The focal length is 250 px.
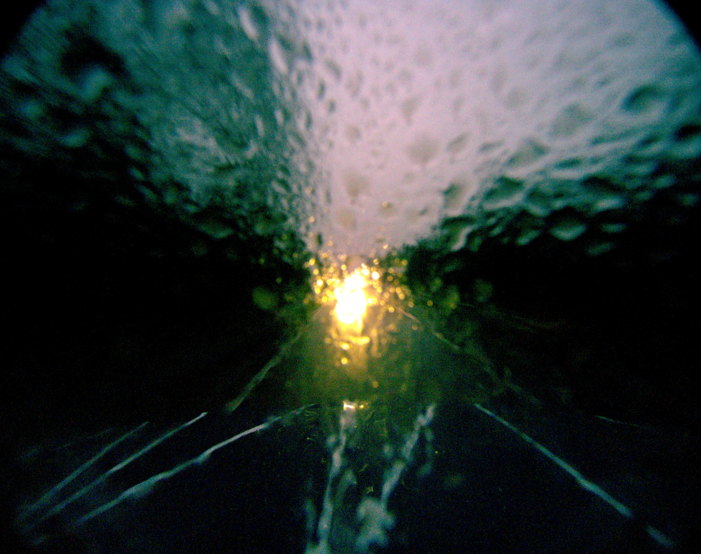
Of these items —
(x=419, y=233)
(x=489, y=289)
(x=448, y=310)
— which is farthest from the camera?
(x=419, y=233)

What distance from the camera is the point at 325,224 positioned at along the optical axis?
65.1 ft

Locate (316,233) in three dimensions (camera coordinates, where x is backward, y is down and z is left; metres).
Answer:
(-18.68, -3.48, 2.71)

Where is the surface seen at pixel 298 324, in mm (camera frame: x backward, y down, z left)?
(-9414, 1696, 2019)

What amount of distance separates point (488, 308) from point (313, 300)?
39.7 ft

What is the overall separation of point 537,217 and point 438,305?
65.9ft

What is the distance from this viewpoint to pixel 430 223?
47838 millimetres

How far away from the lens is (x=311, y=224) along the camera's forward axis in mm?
18232

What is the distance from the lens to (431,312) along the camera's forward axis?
1068cm

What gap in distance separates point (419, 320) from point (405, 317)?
3.02 feet

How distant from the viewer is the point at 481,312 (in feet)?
34.6

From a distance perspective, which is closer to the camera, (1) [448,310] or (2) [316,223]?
(1) [448,310]

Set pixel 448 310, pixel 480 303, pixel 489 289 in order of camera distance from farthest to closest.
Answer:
pixel 489 289 → pixel 480 303 → pixel 448 310

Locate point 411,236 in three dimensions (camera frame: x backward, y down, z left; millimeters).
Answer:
(-51290, -9055, -12361)

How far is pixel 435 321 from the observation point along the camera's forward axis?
8.87 metres

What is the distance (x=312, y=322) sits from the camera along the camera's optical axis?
9.47 meters

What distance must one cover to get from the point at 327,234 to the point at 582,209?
23.6m

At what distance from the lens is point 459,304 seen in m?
13.2

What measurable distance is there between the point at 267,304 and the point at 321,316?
731cm

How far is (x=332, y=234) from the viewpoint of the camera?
19691mm

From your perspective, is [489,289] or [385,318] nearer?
[385,318]

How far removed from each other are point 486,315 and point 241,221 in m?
17.5
